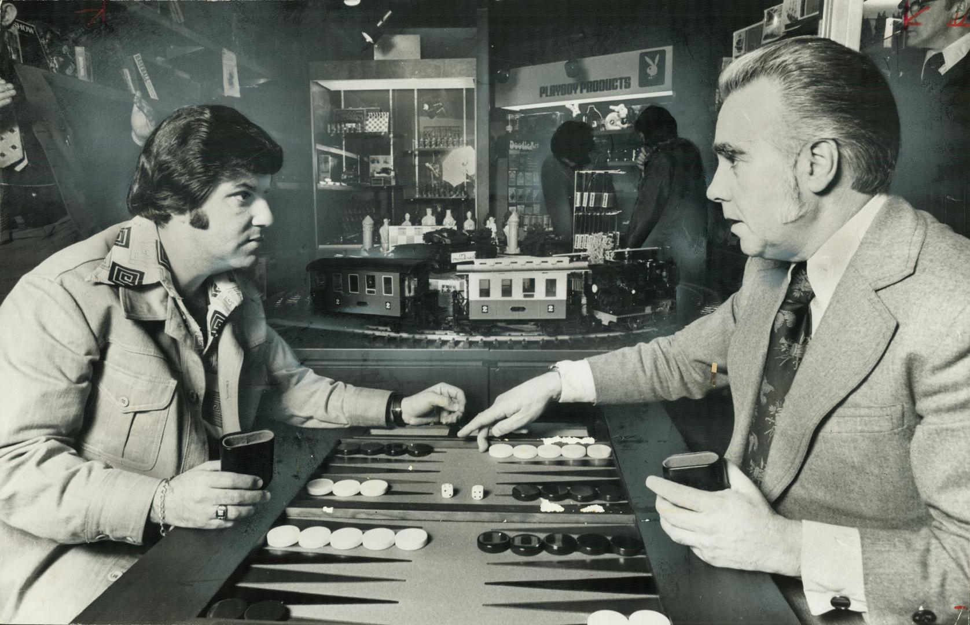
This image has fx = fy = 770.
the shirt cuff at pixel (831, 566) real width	6.4 centimeters.
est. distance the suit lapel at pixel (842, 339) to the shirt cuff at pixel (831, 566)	25.7 centimeters.
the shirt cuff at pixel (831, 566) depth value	79.6 centimeters.
